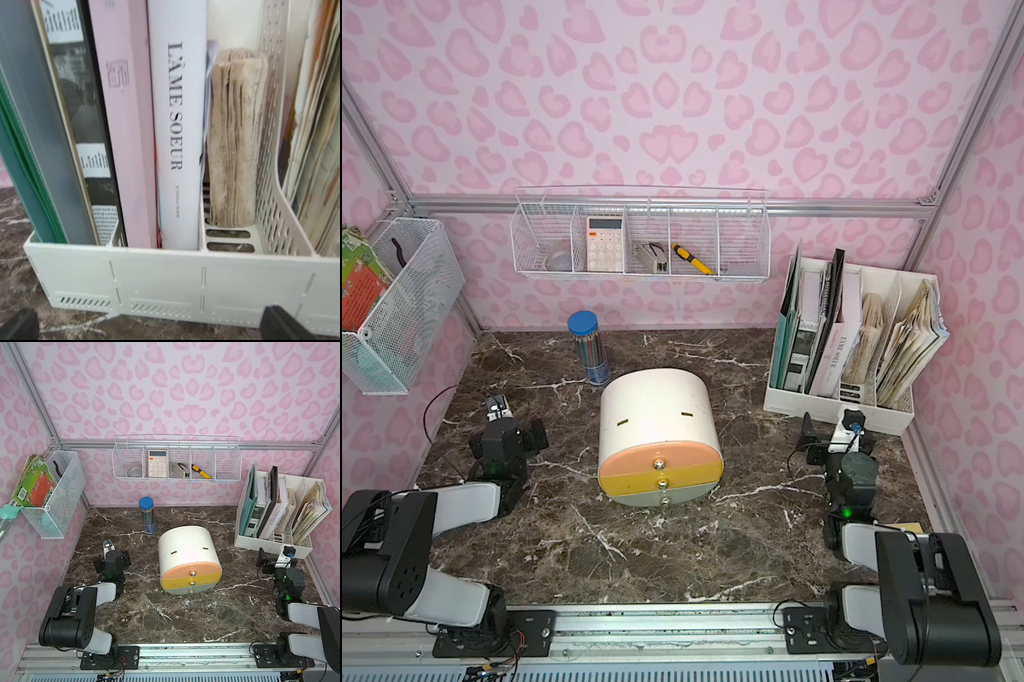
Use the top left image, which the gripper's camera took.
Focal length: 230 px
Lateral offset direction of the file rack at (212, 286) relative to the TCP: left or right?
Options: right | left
right

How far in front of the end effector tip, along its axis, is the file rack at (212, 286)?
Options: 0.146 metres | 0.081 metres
0.081 metres

